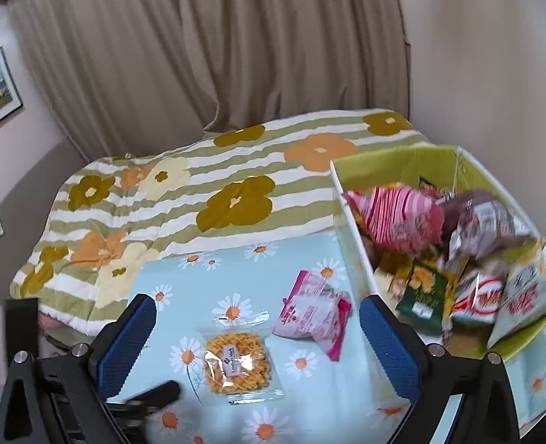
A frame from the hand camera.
Prompt: Tell me the distance from the camera to the surface at (267, 314). Tell me briefly.
Response: The depth is 12.9 in.

Prompt: Estimate depth: the surface at (262, 270). Tell me briefly.
Response: Roughly 15.2 in from the viewpoint.

Prompt: Where along the depth axis is the surface at (192, 178), counting from the camera? Tell me briefly.
Response: Close to 39.7 in.

Prompt: Estimate how far from the lens the surface at (393, 79) is. Tell me briefly.
Response: That's 42.4 in.

Prompt: farther from camera: the surface at (300, 422) or the surface at (401, 180)? Tell me briefly.
Response: The surface at (401, 180) is more distant.

